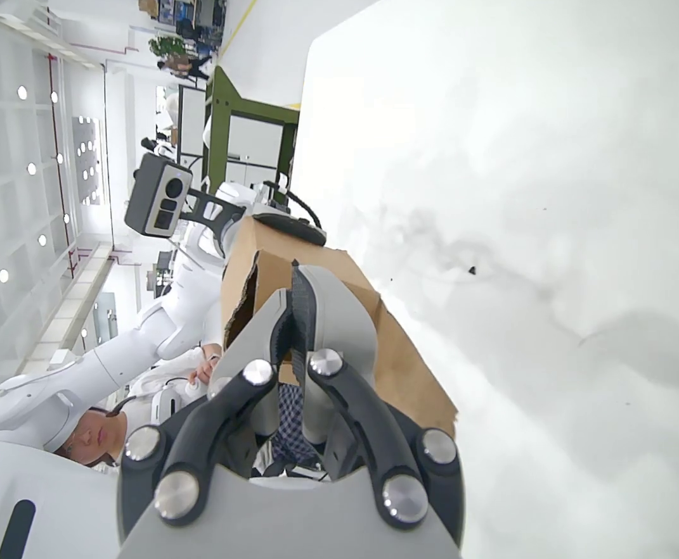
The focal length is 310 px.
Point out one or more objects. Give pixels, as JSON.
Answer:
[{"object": "carton", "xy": [241, 263]}]

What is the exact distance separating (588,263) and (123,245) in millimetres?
6377

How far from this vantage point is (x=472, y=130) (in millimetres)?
292

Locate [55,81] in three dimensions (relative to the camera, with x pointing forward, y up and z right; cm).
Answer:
(450.6, 355.5, -501.4)

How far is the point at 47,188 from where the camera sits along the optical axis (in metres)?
4.763

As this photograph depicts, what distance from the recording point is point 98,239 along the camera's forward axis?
5256 mm

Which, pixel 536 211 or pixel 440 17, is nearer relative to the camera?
pixel 536 211

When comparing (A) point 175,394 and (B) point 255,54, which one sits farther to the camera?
(B) point 255,54

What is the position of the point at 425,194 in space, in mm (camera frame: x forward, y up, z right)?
(348, 98, 95)

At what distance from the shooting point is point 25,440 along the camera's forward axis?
37.9 centimetres

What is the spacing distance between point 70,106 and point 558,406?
7440 millimetres

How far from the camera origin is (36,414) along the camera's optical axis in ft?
1.318

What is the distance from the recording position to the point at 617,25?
0.187 metres

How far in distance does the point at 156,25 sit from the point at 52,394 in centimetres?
526.8

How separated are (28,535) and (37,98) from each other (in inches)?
282.44

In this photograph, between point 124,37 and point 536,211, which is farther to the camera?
point 124,37

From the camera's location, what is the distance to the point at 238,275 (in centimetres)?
18.4

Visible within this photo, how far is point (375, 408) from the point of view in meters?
0.074
